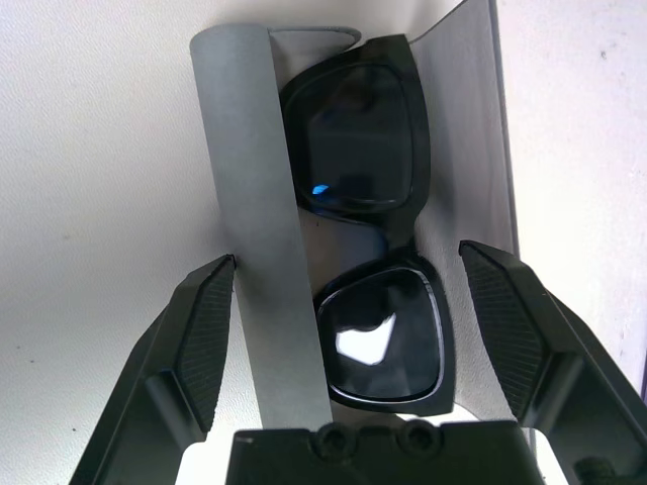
Query: Camera-to-surface at (x=255, y=413) range? Measure in m. Leave out the unit.
Result: 0.152
Query: Need depth of the surface at (x=68, y=451) from the camera. Measure in m. Leave out the unit.
Result: 0.130
Query: For this image, is the surface at (x=469, y=178) less than 0.3m away from the camera? (Y/N)
Result: Y
